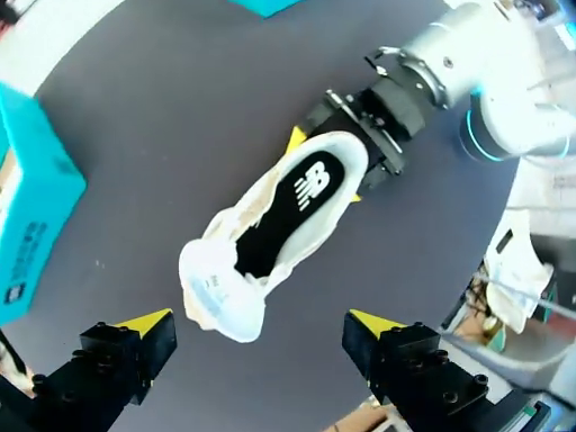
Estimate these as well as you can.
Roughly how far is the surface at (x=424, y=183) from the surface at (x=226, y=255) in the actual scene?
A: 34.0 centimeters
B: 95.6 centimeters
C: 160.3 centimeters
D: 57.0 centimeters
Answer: A
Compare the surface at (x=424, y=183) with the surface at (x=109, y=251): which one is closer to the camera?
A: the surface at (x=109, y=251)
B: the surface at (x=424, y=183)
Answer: A
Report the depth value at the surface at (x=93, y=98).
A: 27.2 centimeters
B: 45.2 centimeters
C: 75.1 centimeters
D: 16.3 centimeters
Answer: A
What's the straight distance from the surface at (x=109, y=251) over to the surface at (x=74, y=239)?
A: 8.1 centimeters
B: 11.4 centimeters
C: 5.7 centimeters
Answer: A
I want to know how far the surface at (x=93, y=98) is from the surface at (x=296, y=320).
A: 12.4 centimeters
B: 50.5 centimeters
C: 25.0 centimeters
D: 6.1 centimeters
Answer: B
